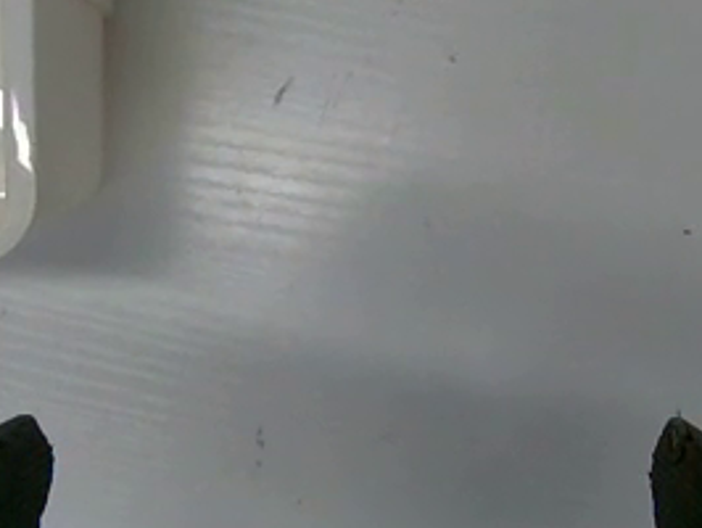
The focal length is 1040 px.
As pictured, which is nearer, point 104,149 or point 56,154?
point 56,154

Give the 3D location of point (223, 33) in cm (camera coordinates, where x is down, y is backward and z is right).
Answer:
(-6.7, -30.5, -3.7)

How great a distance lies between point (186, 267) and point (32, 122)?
0.328 feet

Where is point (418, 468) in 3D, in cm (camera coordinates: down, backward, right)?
(6.1, -30.9, 2.0)

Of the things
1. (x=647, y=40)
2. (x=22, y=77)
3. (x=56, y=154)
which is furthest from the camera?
(x=647, y=40)

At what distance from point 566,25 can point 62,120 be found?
0.146m

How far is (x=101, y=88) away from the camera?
0.298 metres

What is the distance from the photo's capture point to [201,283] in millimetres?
308

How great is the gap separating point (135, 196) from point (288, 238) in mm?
46

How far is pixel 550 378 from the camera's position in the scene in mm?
307

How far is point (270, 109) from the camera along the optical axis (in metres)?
0.306

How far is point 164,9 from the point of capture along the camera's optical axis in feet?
1.002

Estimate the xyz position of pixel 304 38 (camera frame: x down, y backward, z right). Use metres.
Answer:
(-0.065, -0.305, -0.013)

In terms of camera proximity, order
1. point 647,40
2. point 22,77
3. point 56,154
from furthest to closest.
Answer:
point 647,40
point 56,154
point 22,77

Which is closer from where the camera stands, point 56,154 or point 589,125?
point 56,154

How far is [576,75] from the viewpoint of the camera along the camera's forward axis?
0.999 feet

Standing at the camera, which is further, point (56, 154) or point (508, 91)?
point (508, 91)

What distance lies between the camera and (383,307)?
307mm

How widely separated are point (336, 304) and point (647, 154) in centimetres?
10.2

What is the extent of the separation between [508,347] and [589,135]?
0.219ft

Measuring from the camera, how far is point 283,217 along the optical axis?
0.307 meters

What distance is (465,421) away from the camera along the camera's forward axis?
308mm

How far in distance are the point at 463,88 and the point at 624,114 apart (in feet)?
0.158
